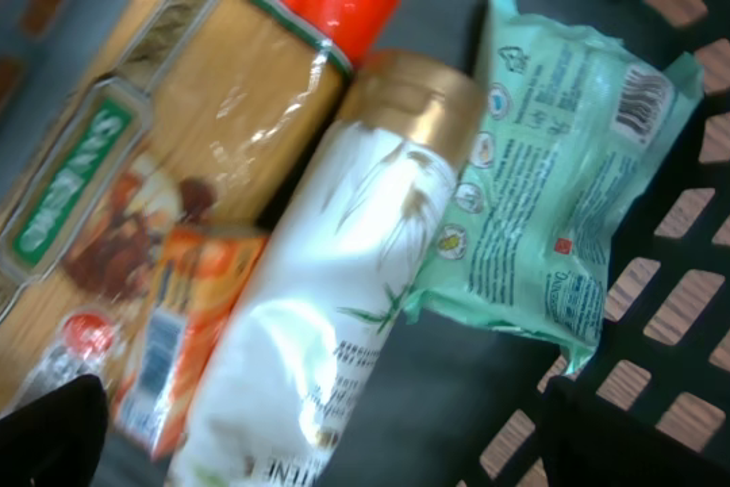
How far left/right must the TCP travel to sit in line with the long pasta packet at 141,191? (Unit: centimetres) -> 6.2 to the left
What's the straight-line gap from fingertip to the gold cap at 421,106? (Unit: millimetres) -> 91
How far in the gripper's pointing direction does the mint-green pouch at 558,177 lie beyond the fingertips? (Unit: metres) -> 0.077
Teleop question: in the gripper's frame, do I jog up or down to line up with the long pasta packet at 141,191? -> up
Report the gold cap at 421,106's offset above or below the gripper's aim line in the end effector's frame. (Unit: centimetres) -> 5.1 up
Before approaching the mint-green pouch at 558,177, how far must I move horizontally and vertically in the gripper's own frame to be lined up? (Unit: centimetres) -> 8.5 to the right, 2.6 up
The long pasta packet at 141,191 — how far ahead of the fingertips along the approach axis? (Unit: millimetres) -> 78
